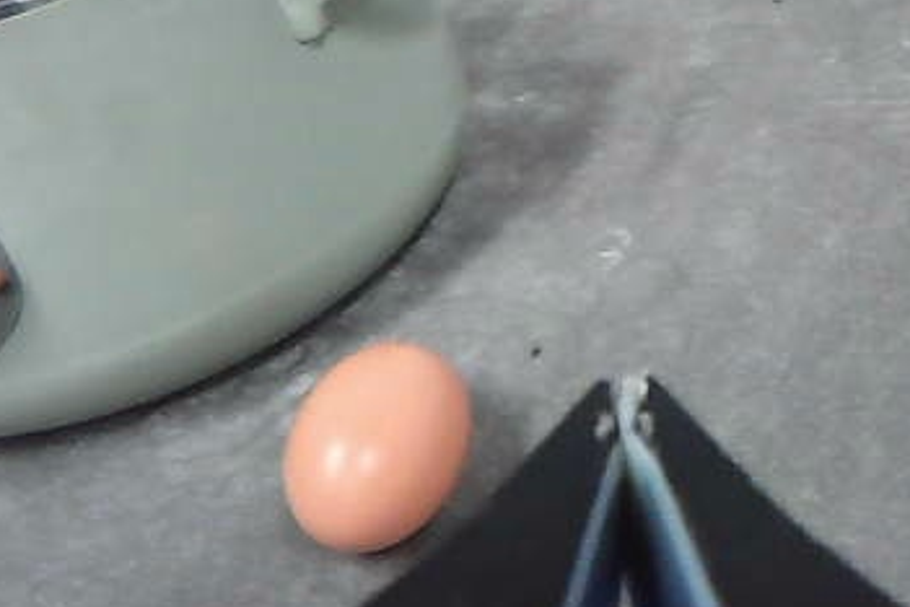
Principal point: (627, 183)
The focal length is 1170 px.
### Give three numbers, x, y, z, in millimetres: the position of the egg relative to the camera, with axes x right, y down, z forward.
(-59, 60, 279)

